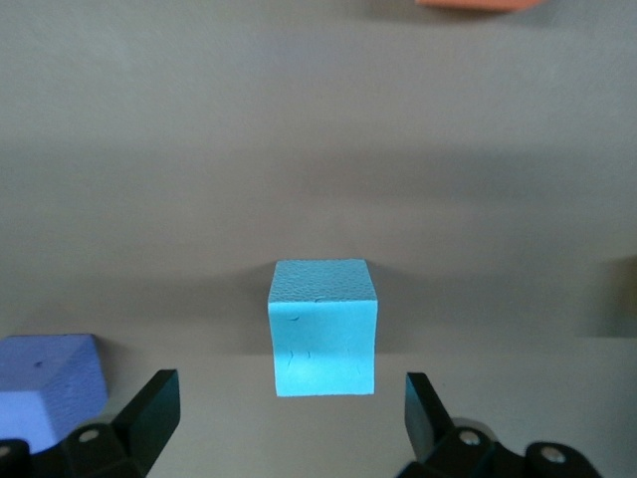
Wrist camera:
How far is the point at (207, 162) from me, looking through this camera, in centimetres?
23.7 centimetres
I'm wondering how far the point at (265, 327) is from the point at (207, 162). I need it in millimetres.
121 millimetres
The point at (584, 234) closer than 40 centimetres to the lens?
yep
